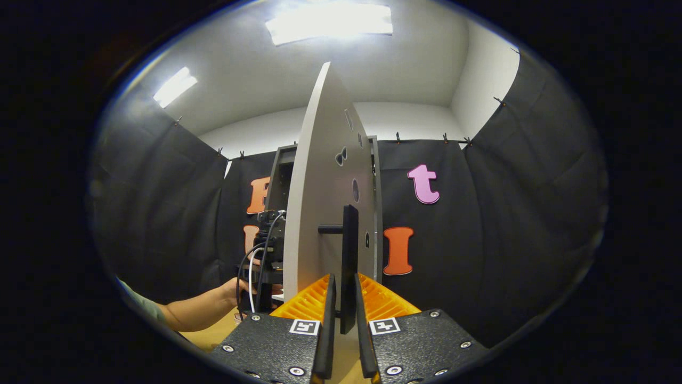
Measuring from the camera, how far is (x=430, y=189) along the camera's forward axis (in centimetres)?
85.8

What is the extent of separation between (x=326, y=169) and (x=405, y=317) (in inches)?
6.58

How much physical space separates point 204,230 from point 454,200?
4.980 feet

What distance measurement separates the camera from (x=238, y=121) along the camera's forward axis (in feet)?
6.751

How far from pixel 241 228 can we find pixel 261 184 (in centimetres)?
34.7

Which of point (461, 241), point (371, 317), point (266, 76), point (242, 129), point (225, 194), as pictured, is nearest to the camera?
point (371, 317)

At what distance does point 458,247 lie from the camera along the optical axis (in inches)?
27.57

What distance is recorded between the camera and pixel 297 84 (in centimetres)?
163.7

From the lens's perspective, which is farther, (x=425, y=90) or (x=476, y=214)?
(x=425, y=90)

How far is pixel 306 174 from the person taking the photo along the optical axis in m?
0.145

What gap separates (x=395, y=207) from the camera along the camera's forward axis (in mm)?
865

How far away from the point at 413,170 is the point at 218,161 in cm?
147.3

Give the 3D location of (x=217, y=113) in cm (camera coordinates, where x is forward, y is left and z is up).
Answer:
(174.1, 185.8, 139.0)

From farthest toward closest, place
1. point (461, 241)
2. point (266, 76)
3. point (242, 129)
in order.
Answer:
point (242, 129) > point (266, 76) > point (461, 241)

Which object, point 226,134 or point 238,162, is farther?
point 226,134

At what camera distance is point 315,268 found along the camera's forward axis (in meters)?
0.134

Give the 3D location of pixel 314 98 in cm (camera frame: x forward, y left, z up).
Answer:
(18.3, 3.6, 14.2)

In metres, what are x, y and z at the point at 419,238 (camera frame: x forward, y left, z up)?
(0.775, -0.388, -0.242)

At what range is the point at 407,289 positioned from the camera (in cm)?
68.3

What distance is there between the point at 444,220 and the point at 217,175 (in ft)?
5.229

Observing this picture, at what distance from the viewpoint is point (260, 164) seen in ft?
3.715

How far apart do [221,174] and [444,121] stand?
101.19 inches
